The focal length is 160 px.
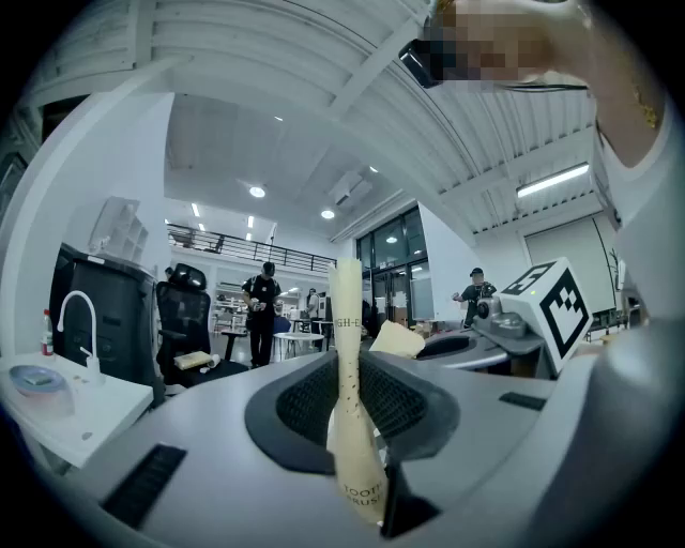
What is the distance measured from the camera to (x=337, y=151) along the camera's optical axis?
13.531 feet

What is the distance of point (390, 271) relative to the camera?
5493mm

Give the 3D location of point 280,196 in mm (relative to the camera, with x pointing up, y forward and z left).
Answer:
(2985, 5690, 2418)

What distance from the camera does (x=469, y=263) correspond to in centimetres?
314.6

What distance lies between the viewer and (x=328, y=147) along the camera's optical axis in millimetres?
3982

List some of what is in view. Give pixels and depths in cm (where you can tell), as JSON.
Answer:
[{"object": "cream toothbrush packet", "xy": [344, 310], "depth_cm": 10.6}, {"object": "white counter", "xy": [101, 402]}, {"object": "faucet", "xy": [93, 366]}]

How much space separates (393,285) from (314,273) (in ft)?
9.871

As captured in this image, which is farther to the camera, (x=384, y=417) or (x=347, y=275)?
(x=347, y=275)

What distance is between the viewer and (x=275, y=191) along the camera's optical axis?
541.9 centimetres

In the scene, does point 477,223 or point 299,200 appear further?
point 299,200

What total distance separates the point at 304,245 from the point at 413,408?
280.64 inches

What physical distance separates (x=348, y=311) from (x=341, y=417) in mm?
80

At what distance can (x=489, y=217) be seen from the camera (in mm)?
2433

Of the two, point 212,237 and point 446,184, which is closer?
point 446,184

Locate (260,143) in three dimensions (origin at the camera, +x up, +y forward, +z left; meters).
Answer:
(3.787, 3.671, 2.418)

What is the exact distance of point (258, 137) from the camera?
11.375 feet

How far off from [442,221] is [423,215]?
7.213 feet

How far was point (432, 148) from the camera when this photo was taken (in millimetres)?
1389
